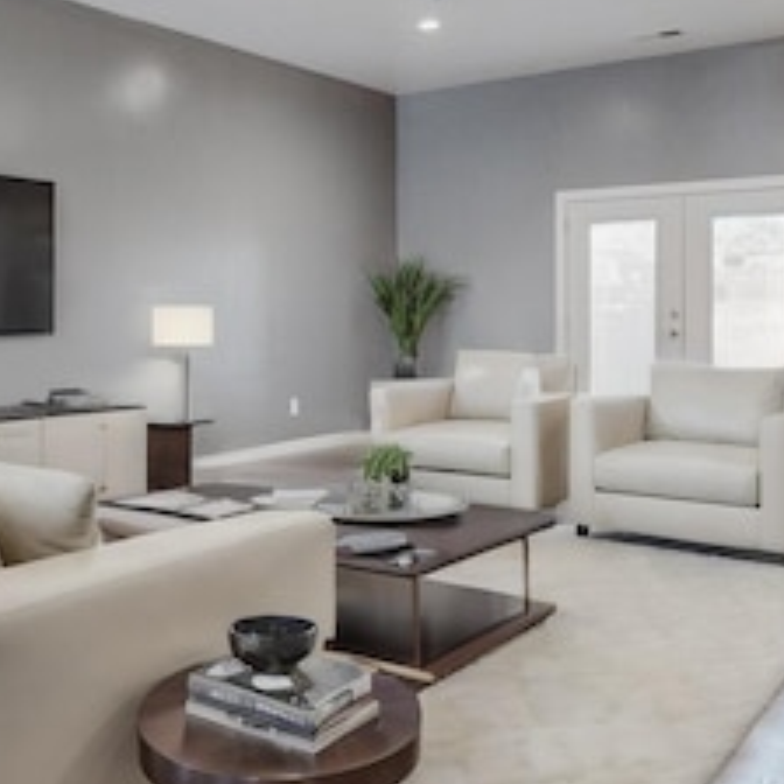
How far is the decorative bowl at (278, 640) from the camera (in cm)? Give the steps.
Opposite edges: (229, 644), (317, 644)
Real size ≈ 14.6 cm
Size in the image = 317 - 229 = 88 px
Focal length ≈ 1010 px
Depth = focal length · real size / size in the image = 1010 · 14.6 / 88 = 167.6 cm
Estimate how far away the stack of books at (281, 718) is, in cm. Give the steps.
Opposite edges: (187, 711), (375, 697)
Real size ≈ 30.3 cm
Size in the image = √((375 - 187)² + (711 - 697)²) = 189 px
Depth = focal length · real size / size in the image = 1010 · 30.3 / 189 = 161.9 cm
